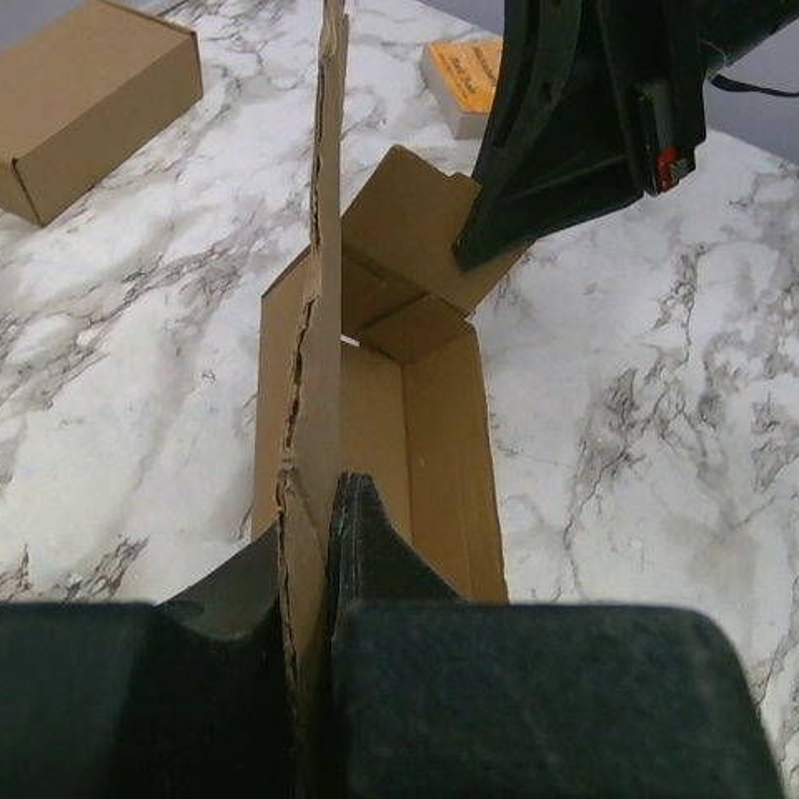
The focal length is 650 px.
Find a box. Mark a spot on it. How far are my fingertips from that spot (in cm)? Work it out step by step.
Where the fingertips would meet: pixel (337, 489), depth ≈ 14.9 cm
Box: pixel (27, 132), depth ≈ 40.6 cm
Forward = object depth − fingertip depth = 40.6 − 14.9 = 25.7 cm
Right of the fingertips ≈ -20.7 cm
Down from the fingertips ≈ -19.2 cm
Distance = √(forward² + right² + down²) = √(25.7² + (-20.7)² + (-19.2)²) = 38.2 cm
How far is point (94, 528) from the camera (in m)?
0.328
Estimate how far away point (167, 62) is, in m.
0.468
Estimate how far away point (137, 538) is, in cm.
32.7
